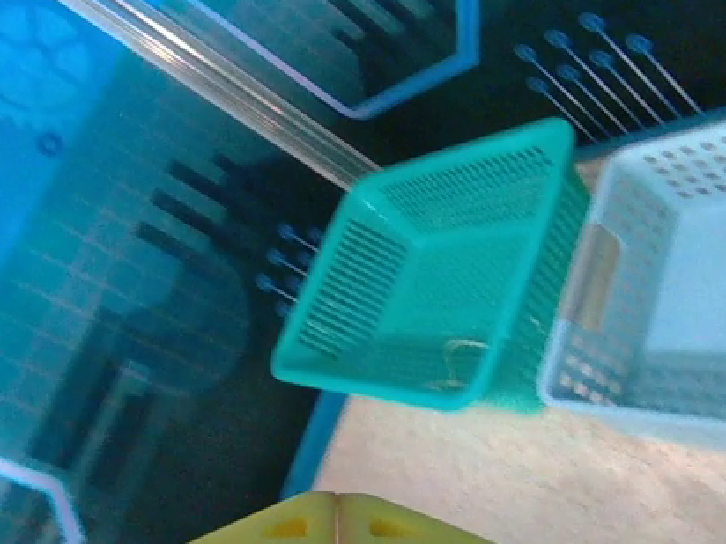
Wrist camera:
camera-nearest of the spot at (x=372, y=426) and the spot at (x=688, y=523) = the spot at (x=688, y=523)
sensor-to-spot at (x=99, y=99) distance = 770 mm
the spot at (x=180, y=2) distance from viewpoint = 758 mm
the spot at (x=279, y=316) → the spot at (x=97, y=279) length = 228 mm
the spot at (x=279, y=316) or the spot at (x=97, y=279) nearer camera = the spot at (x=97, y=279)
